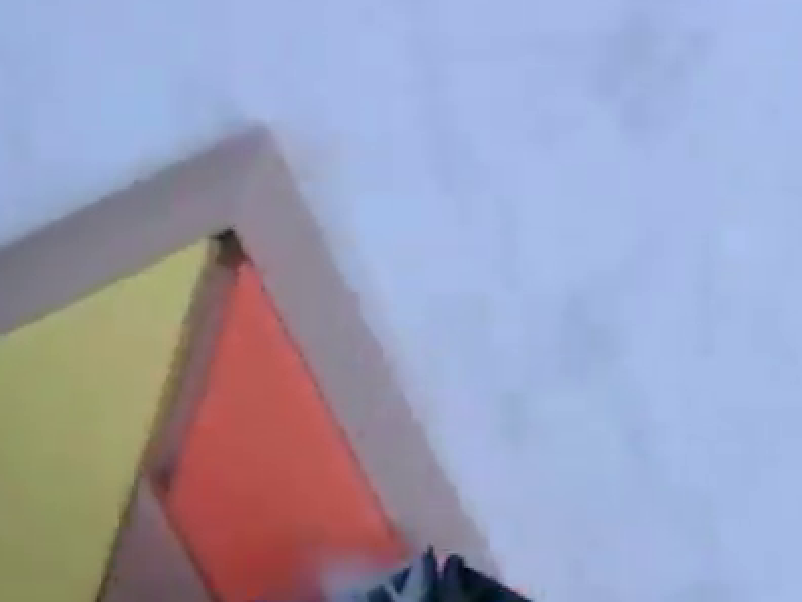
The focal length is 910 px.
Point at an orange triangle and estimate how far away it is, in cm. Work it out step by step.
Location: (270, 463)
Opposite edges: (162, 497), (329, 406)
Span in the image = sqrt((329 - 162)^2 + (497 - 406)^2) = 190 px
True span: about 2.5 cm
Depth = focal length * true span / span in the image = 910 * 2.5 / 190 = 12.0 cm
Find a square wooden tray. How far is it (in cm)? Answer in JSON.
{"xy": [325, 323], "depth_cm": 12.0}
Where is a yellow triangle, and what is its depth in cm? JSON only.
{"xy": [7, 463], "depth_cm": 12.0}
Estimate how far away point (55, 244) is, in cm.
11.9
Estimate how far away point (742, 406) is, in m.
0.134
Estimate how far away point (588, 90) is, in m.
0.127
